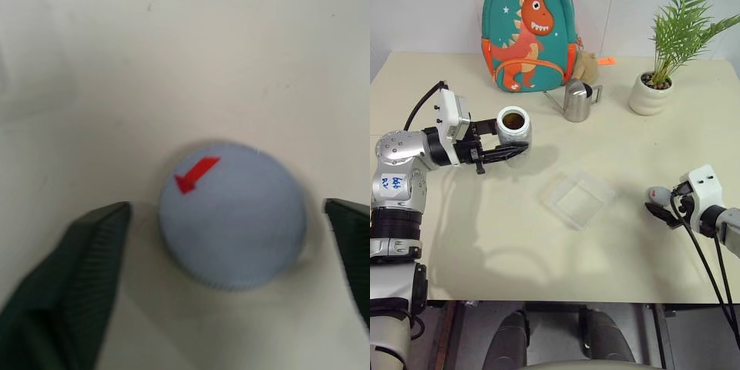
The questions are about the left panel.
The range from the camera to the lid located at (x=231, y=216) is nine centimetres.
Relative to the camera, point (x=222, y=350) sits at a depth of nine centimetres.
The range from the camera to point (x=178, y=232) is nine centimetres.
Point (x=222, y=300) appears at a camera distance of nine centimetres.
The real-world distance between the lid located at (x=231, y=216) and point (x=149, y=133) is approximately five centimetres.
